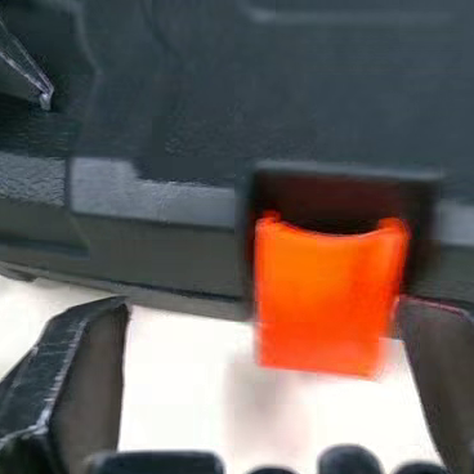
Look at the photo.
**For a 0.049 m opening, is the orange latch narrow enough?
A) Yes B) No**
A

